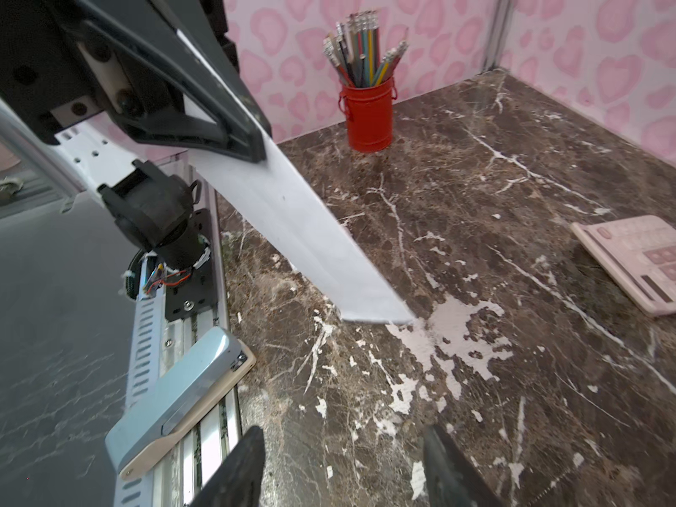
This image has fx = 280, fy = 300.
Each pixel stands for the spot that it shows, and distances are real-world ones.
Going straight from the point at [533, 441] to the point at [64, 143] covers 56.1 centimetres.
Seen from the camera, the point at [529, 212] lies at a depth of 42.1 centimetres.
By my estimate, the point at [533, 441] is 26.5 centimetres from the camera.
The distance between the lens and the point at [519, 217] is 41.8 centimetres.
Straight-line distance, the point at [529, 212] to the point at [519, 217]: 1.9 centimetres.
